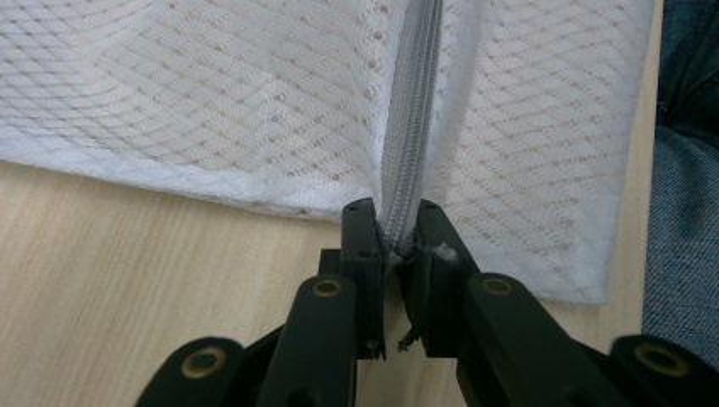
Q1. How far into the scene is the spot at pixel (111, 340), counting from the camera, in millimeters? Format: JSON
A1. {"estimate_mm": 112}

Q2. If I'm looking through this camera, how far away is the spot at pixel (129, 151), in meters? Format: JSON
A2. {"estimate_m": 0.129}

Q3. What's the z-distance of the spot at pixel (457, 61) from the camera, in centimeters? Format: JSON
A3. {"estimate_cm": 13.1}

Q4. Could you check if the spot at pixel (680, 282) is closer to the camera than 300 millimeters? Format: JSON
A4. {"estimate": true}

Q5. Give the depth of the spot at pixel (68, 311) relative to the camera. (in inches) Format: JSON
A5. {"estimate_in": 4.5}

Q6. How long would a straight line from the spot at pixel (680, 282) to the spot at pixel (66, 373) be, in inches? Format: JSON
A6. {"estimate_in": 8.7}

